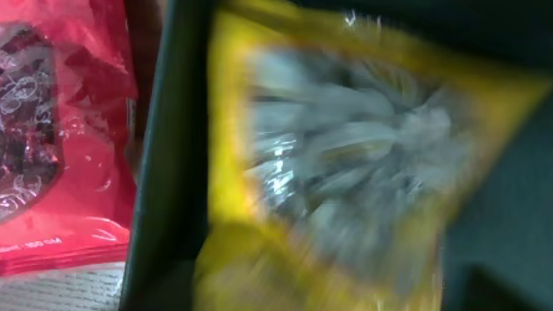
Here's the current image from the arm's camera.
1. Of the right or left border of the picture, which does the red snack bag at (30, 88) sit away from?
Right
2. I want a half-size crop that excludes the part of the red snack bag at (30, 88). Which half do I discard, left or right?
Left
